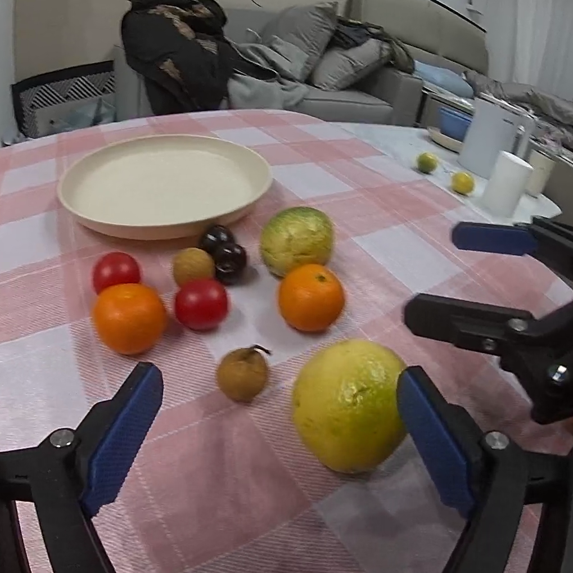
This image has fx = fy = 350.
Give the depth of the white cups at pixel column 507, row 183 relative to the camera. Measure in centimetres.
~57 cm
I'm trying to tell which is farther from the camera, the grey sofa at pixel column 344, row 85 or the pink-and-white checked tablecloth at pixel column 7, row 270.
the grey sofa
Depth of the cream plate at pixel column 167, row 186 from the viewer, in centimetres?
~31 cm
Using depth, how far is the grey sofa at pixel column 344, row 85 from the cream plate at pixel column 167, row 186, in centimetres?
~140 cm
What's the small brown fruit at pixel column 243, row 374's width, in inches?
~1 in
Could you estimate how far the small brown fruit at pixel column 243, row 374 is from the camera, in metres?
~0.15 m
